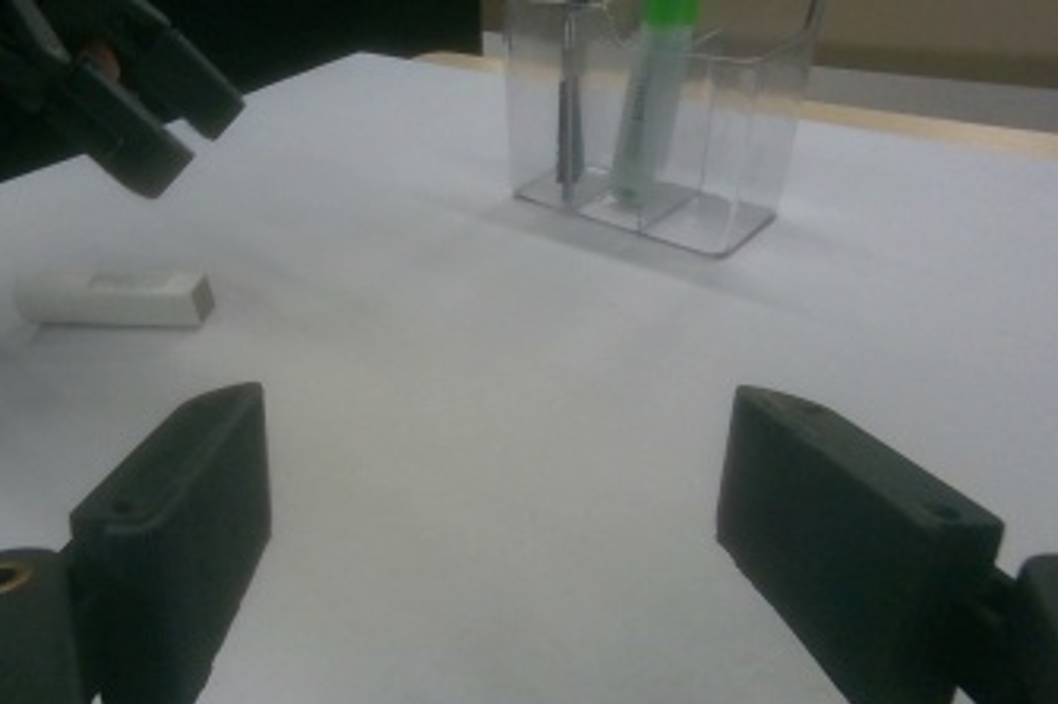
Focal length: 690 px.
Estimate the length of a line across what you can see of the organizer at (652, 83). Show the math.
Actual span ≈ 13.2 cm
Edge pixels: (510, 127), (794, 127)
Apparent span = 794 - 510 = 284 px
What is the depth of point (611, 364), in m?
0.262
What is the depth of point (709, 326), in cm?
27.3
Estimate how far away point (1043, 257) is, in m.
0.286
